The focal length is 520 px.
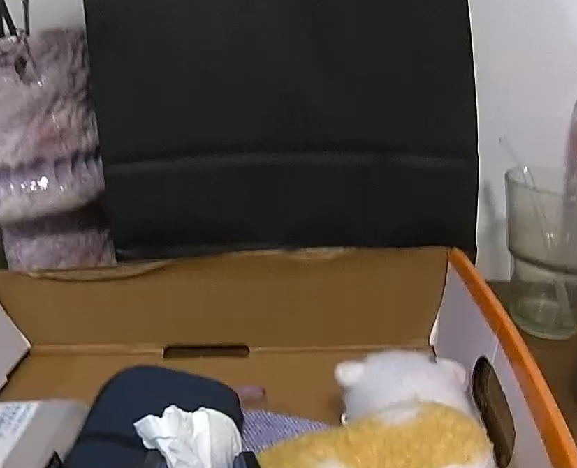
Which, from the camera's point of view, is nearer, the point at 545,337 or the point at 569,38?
the point at 545,337

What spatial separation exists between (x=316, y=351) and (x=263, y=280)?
0.061m

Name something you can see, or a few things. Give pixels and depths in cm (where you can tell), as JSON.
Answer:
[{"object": "glass", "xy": [550, 257]}, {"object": "dark blue case", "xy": [158, 404]}, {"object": "black paper bag", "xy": [277, 69], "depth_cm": 32.3}, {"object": "crumpled white tissue", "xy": [197, 459], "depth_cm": 12.4}]

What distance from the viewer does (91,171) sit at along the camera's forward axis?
38.7 cm

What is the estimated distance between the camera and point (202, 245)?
363 millimetres

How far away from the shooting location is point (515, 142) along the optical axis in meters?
0.414

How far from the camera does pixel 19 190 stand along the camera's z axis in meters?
0.356

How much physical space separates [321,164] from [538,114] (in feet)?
0.704

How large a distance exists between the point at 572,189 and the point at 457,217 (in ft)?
0.506

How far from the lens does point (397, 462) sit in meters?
0.163

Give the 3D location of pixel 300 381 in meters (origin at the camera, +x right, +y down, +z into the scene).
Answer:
(0.008, 0.089, 0.307)

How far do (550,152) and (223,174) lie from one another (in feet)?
0.923

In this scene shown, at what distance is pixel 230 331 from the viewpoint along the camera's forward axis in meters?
0.338

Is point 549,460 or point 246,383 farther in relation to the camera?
point 246,383

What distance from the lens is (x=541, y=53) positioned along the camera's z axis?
0.385 m

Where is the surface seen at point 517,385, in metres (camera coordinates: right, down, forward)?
(0.098, 0.058, 0.197)

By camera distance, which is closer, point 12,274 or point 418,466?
point 418,466

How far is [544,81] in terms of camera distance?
392mm
